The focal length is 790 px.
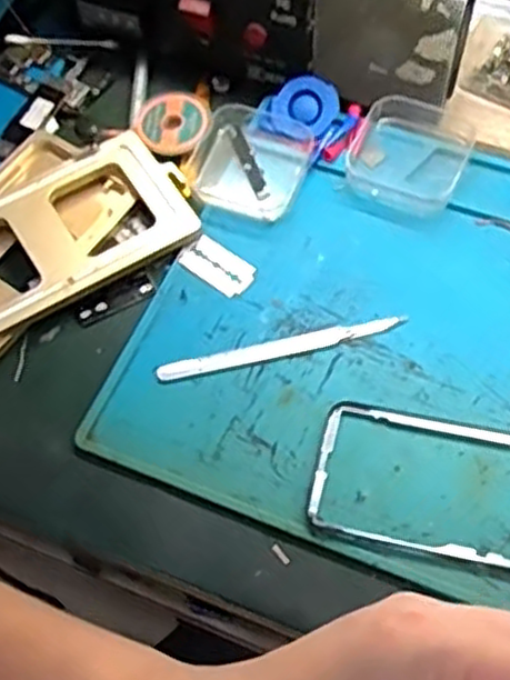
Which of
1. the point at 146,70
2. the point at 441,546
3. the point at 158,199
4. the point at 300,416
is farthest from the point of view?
the point at 146,70

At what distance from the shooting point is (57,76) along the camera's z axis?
514 mm

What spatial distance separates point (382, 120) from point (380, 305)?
0.389 feet

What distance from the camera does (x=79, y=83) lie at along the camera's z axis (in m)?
0.509

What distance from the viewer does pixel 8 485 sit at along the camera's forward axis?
392 mm

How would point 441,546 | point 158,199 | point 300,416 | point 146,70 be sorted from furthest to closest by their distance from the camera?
point 146,70 > point 158,199 > point 300,416 > point 441,546

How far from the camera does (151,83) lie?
1.666 feet

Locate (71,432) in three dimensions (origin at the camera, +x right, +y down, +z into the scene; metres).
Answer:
(-0.092, 0.047, 0.396)

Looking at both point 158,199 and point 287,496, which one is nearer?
point 287,496

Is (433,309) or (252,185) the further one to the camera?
(252,185)

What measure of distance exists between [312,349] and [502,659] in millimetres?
232

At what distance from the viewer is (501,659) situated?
7.68 inches

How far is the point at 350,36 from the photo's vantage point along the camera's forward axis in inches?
17.69

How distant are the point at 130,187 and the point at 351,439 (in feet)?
0.648

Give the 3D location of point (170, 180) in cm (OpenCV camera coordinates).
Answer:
(-4.7, -8.8, 46.2)

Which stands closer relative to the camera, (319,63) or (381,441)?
(381,441)

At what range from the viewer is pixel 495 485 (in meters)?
0.367

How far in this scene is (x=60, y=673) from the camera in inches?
9.16

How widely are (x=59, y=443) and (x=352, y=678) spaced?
0.231 metres

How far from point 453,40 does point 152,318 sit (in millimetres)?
217

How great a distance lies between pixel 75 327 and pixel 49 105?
155mm

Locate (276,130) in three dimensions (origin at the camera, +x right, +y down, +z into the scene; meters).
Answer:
(0.013, -0.119, 0.474)

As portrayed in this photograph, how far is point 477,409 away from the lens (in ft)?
1.271
